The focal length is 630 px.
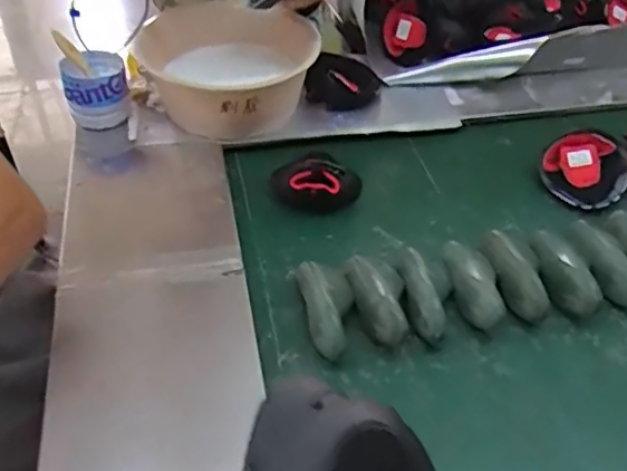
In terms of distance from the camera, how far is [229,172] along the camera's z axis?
1049 millimetres

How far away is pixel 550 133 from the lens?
113.6cm

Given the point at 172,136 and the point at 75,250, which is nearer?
the point at 75,250

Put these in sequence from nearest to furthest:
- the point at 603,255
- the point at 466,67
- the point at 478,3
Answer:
the point at 603,255
the point at 466,67
the point at 478,3

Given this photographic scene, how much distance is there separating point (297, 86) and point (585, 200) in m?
0.504

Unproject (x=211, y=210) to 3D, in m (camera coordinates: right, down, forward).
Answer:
(-0.158, -0.039, 0.981)

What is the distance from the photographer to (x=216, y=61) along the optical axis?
3.842 ft

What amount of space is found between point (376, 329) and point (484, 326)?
0.464ft

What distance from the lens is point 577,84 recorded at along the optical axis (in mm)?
1242

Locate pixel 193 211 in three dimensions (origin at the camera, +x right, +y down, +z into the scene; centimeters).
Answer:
(-18.5, -3.7, 97.8)

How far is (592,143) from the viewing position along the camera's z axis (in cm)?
105.3

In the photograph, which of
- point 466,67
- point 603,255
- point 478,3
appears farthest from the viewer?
point 478,3

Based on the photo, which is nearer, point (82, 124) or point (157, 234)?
point (157, 234)

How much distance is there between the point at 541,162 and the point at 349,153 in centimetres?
32.6

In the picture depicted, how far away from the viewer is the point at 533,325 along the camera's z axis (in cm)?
84.2

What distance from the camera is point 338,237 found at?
3.193ft

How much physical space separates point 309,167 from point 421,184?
0.608ft

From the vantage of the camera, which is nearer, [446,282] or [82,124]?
[446,282]

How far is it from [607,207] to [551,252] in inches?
7.16

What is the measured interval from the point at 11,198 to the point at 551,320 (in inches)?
27.14

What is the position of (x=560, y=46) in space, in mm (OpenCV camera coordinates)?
(472, -362, 1214)

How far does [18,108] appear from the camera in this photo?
2.460m

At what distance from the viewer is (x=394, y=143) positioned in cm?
112.1
